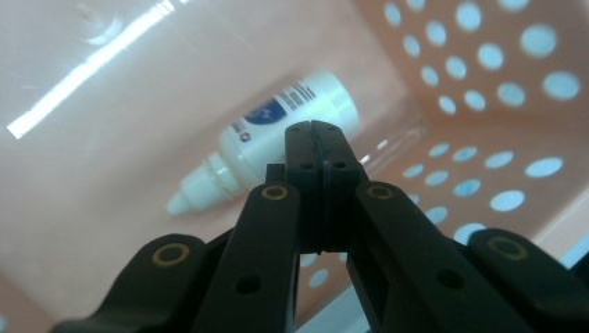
Looking through the camera, the point at (478,103) is about 4.5 in away.
Of the two, the point at (200,25) and the small white bottle at (278,131), the one nearest the camera is the small white bottle at (278,131).
In this image, the depth of the point at (539,120) is roughly 3.8 in.
Depth-wise, of the point at (510,18) and the point at (21,261), the nearer is the point at (510,18).
Measured from the camera, the closer of the point at (407,114) and the point at (409,224) is the point at (409,224).
The distance separating the point at (409,224) and the small white bottle at (278,131) is roughly 2.3 in.
